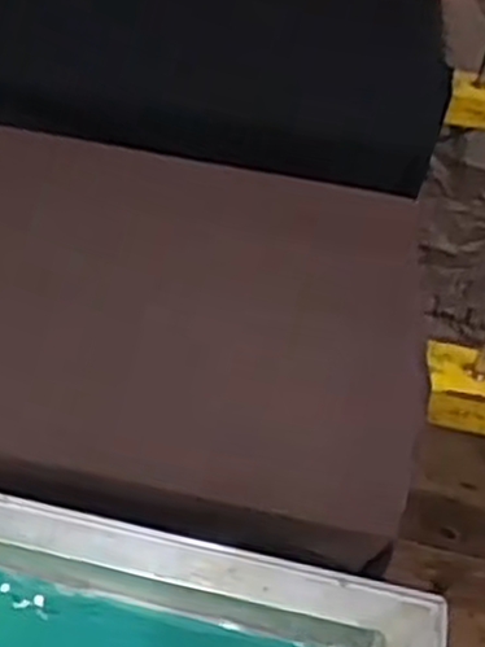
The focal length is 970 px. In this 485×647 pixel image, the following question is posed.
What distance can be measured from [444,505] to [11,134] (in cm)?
118.0

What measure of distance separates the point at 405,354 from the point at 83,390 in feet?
0.97

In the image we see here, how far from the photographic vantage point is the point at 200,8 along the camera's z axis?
4.030ft

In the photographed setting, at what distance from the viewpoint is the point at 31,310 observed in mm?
845

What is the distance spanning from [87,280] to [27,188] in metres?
0.18

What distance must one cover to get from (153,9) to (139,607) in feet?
2.83

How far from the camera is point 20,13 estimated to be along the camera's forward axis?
4.262ft

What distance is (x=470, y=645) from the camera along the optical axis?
1597 mm

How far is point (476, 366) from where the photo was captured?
2.695 ft

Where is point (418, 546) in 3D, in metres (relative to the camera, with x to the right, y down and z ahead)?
(0.308, 0.396, 1.736)

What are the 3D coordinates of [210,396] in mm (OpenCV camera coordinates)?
(-30, 67, 891)

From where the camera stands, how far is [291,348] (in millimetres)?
882

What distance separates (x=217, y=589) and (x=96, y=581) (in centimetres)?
7.4

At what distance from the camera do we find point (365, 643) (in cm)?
56.9

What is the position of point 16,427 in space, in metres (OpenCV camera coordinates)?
(-0.210, 0.096, 0.881)

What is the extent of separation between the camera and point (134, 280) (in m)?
0.83

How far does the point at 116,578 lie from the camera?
57.8 cm
